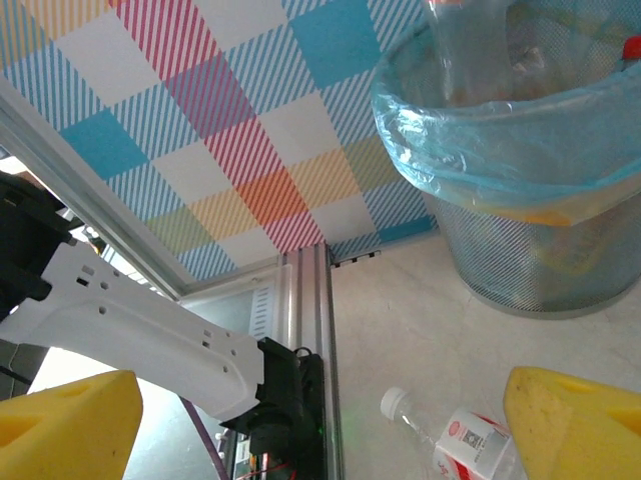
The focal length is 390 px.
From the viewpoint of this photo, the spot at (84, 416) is 7.2 cm away.
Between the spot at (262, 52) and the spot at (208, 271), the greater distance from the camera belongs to the spot at (208, 271).
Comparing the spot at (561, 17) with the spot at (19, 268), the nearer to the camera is the spot at (19, 268).
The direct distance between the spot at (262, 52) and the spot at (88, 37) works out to 20.1 cm.
